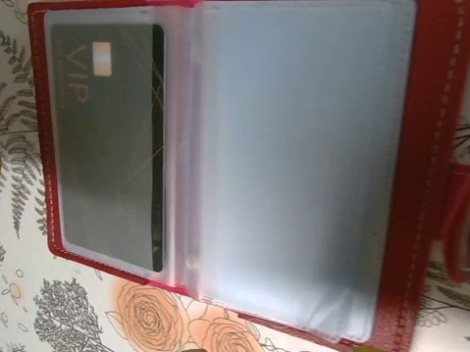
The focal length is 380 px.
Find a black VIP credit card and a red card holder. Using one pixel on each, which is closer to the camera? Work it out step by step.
Black VIP credit card: at (106, 72), depth ≈ 13.3 cm
Red card holder: at (440, 197), depth ≈ 10.0 cm
Compare the depths: 10.0 < 13.3
Closer to the camera: red card holder
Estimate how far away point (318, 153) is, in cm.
11.2
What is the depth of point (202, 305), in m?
0.15
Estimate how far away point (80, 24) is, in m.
0.13
